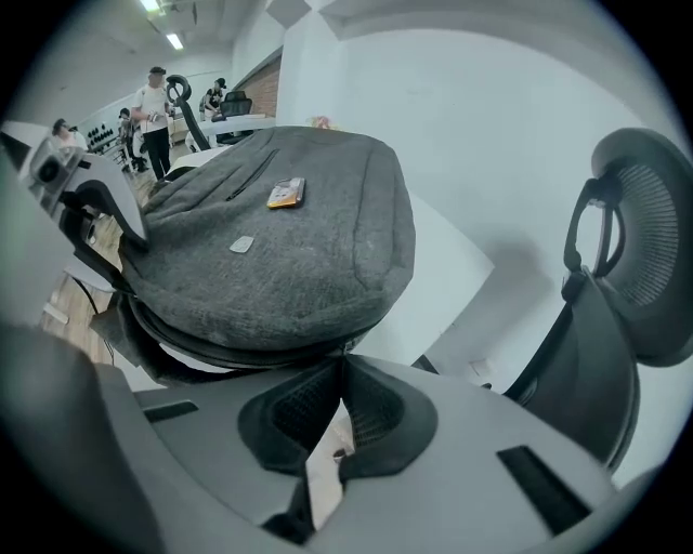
Please identify which of the spot at x=480, y=271 and the spot at x=474, y=246 is nearest the camera.
=> The spot at x=480, y=271, I think.
Which is closer to the camera if you compare the spot at x=205, y=247 and the spot at x=444, y=321?
=> The spot at x=205, y=247 is closer.
At what distance from the camera does the spot at x=327, y=140 appear?
=> Roughly 26.3 cm.
From the camera, how far is the spot at x=260, y=249?
=> Close to 13.7 cm.
how far between the spot at x=480, y=271 and the spot at x=284, y=184
=> It's about 35.1 cm.
Tell me the distance from the viewpoint to the spot at x=284, y=184.
=> Maybe 19.0 cm.
